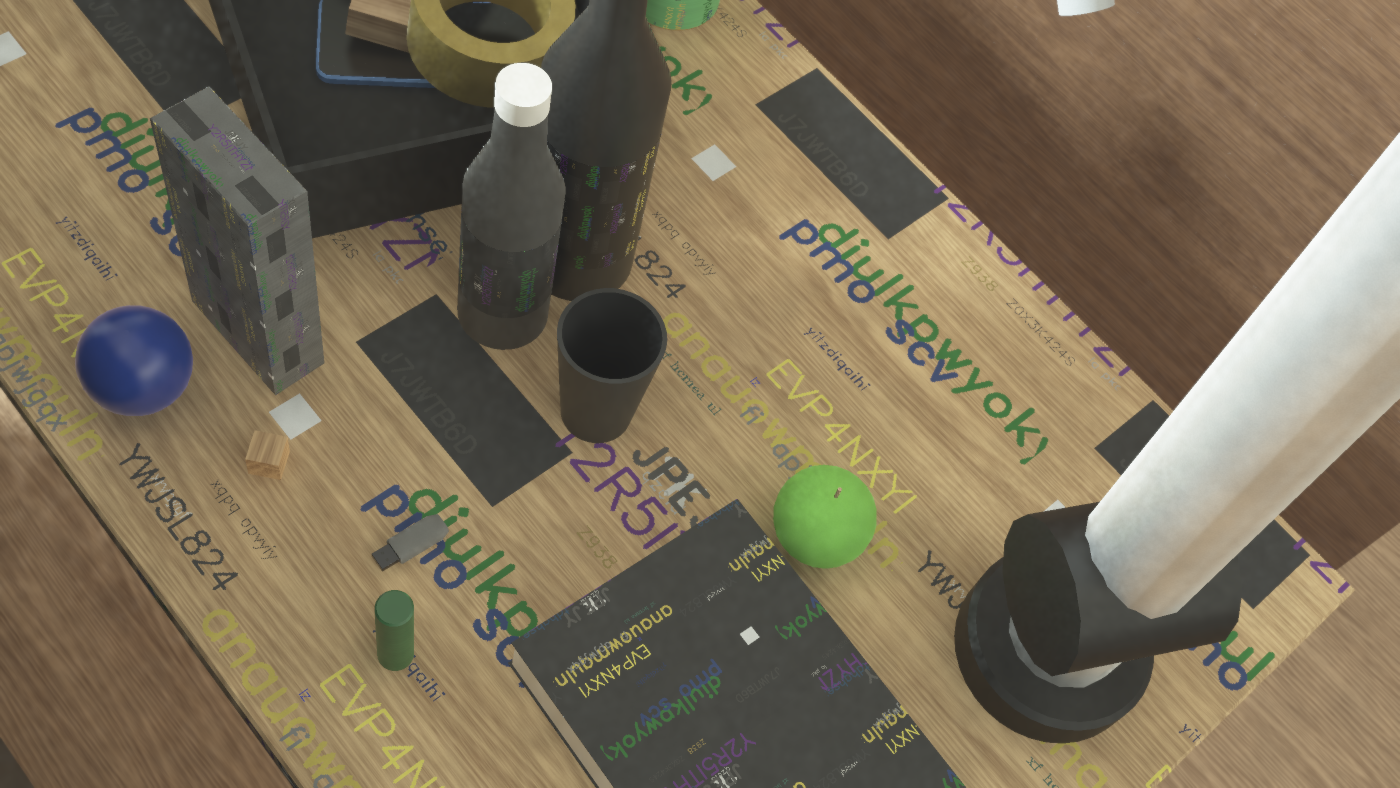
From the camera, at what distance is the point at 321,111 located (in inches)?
42.89

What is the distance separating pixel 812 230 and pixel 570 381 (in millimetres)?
258

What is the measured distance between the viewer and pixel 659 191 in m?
1.106

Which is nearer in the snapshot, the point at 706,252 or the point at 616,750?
the point at 616,750

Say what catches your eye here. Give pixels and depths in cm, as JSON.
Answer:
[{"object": "cylinder", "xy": [394, 630], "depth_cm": 85.2}, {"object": "box", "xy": [242, 237], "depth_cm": 84.1}]

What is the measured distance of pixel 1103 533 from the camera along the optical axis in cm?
81.8

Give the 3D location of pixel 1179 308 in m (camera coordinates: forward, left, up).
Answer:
(1.442, -0.440, 0.079)

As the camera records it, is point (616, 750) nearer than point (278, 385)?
Yes

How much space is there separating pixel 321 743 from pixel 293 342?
9.42 inches

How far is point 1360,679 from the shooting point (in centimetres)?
201.8

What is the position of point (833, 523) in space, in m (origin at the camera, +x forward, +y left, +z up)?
(0.940, -0.080, -0.078)

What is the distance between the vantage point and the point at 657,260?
3.536ft

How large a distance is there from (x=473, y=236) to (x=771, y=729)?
0.335 meters

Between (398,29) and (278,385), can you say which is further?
(398,29)

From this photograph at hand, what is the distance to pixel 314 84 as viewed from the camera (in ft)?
3.608

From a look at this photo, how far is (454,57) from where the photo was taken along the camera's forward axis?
1.037m

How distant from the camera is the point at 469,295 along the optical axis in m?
0.985

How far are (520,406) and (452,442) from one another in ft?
0.165
